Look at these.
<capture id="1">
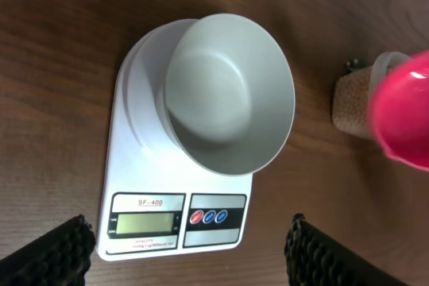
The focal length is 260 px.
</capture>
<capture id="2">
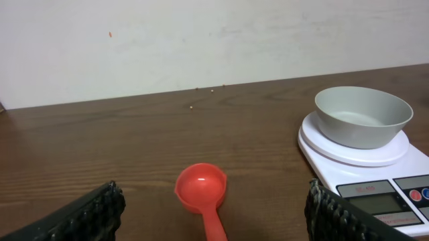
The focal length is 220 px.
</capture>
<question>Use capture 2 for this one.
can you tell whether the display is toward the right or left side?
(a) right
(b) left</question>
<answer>a</answer>
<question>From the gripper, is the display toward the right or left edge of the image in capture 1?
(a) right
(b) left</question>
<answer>b</answer>
